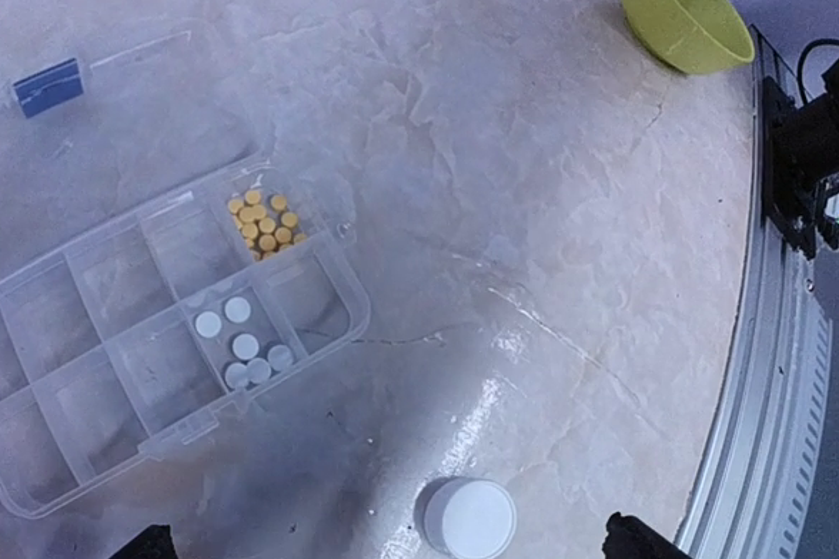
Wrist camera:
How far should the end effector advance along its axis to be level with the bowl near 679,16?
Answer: About 225 millimetres along the axis.
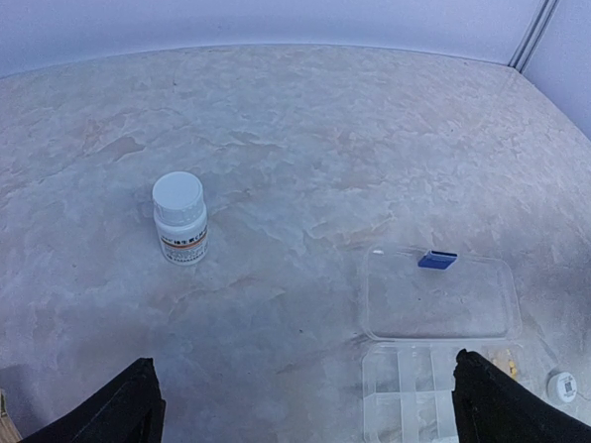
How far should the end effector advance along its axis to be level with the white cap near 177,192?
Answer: About 110 millimetres along the axis.
